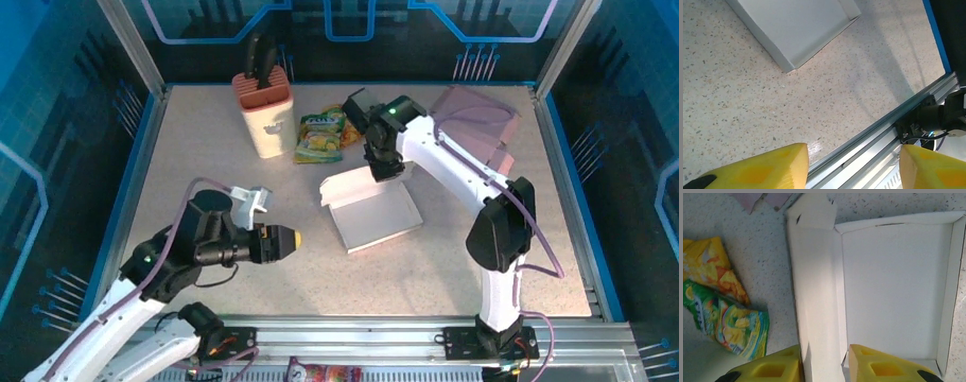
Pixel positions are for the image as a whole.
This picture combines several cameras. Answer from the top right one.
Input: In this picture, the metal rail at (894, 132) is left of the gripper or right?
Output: My answer: right.
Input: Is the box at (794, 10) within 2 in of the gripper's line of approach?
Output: nope
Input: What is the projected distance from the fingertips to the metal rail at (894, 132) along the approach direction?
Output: Approximately 12 in.
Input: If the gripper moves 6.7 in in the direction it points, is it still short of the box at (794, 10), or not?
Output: yep
